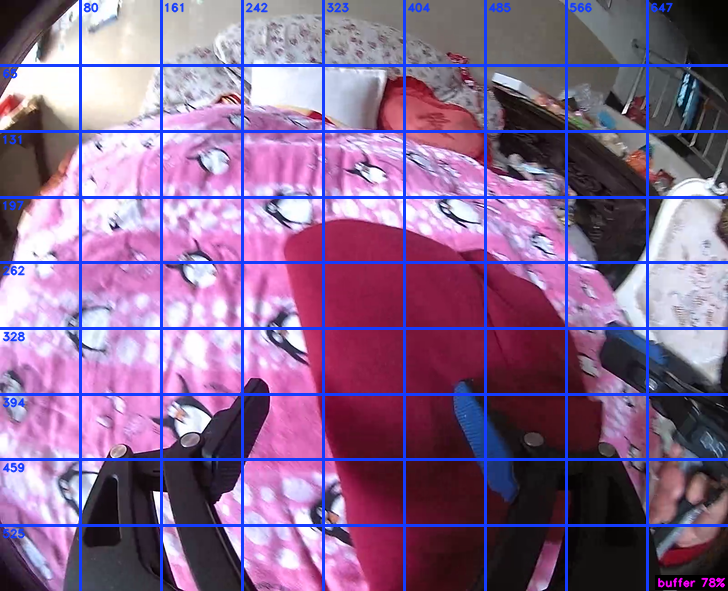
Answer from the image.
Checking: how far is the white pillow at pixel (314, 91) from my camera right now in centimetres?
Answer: around 60.5 cm
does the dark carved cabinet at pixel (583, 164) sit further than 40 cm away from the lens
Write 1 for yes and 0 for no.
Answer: 1
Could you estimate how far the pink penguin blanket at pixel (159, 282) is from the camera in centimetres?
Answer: around 20.1 cm
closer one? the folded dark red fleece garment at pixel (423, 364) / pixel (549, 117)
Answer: the folded dark red fleece garment at pixel (423, 364)
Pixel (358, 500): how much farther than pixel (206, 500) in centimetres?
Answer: around 6.6 cm
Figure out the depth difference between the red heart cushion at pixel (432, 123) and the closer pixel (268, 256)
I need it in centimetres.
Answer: around 48.6 cm
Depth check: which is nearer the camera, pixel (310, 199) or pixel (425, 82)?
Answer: pixel (310, 199)
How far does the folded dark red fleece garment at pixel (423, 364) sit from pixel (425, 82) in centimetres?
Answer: around 104.1 cm
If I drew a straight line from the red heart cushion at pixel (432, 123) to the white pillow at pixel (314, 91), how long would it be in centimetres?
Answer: around 38.2 cm
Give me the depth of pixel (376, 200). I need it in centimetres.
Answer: around 29.5 cm
